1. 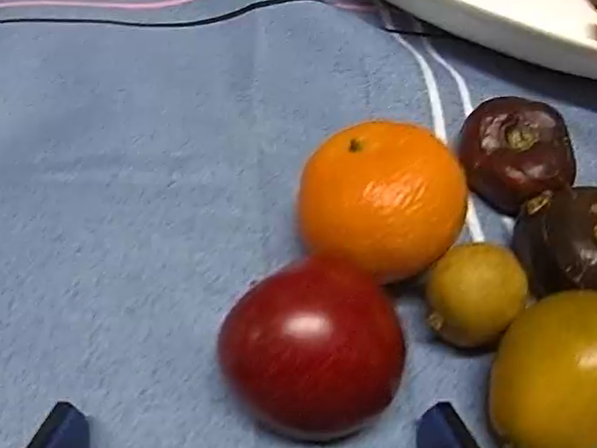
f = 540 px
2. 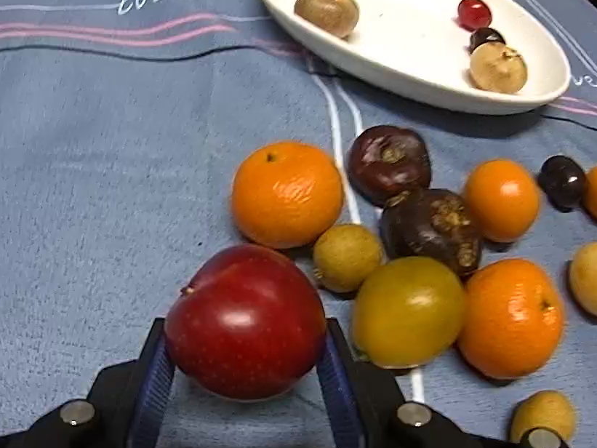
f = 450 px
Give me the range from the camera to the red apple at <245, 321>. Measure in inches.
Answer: It's 3.8 inches away.
